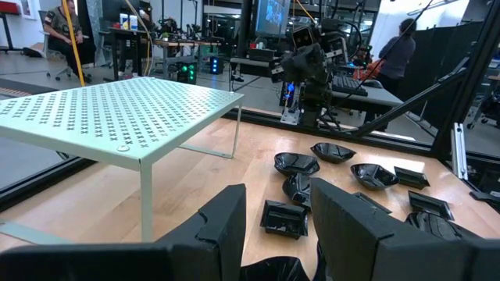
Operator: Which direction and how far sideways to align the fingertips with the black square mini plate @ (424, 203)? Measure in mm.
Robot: 286 millimetres right
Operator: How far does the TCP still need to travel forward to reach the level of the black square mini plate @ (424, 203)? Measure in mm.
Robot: around 275 millimetres
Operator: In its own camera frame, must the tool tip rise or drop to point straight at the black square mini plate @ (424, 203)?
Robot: down
